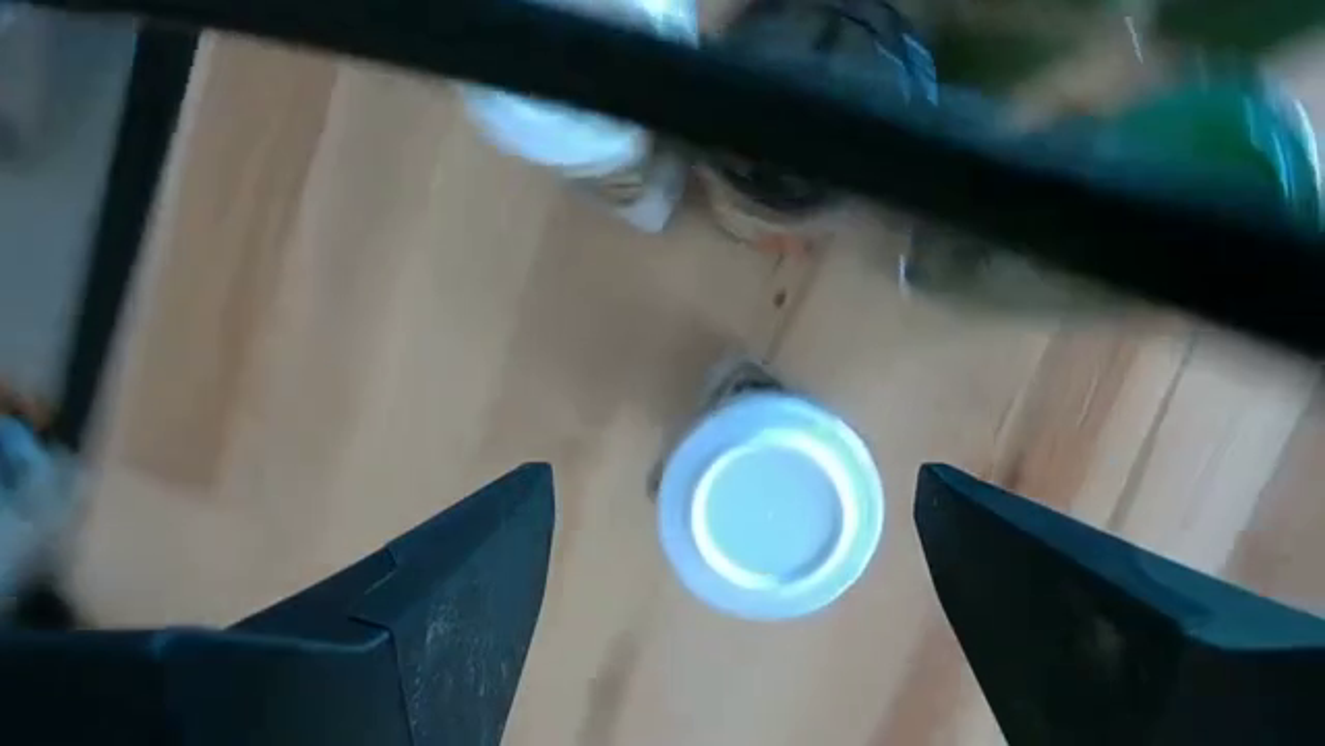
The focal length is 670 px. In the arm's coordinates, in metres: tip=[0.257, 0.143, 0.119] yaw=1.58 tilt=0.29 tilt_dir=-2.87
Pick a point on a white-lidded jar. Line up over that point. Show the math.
White-lidded jar: pixel (771, 510)
Going straight down, the gripper lands at: (732, 463)
Offset right in the picture: about 0.008 m
Offset up in the picture: about -0.010 m
Picture right, in the arm's axes = (cos(yaw), sin(yaw)) = (cos(1.58), sin(1.58)) = (-0.009, 1.000)
Picture up, in the arm's axes = (-sin(yaw), cos(yaw)) = (-1.000, -0.009)
Move = offset right * picture right + offset up * picture up = 0.008 * (-0.009, 1.000) + (-0.010) * (-1.000, -0.009) = (0.010, 0.008) m
New position = tip + move = (0.257, 0.143) + (0.010, 0.008) = (0.267, 0.151) m
Distance to move = sqrt(0.010^2 + 0.008^2) = 0.013 m
Already lined up (within 0.02 m)? 0.013 < 0.02, so yes
